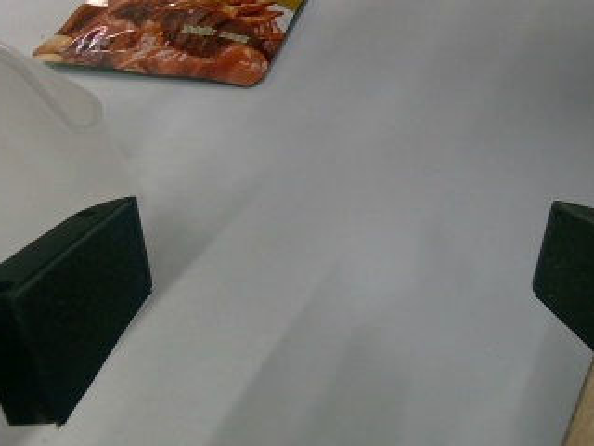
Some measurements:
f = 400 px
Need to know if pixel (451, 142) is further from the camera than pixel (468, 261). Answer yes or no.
Yes.
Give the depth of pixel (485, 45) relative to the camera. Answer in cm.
Roughly 22.8 cm.
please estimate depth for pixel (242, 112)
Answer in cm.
Roughly 21.8 cm.
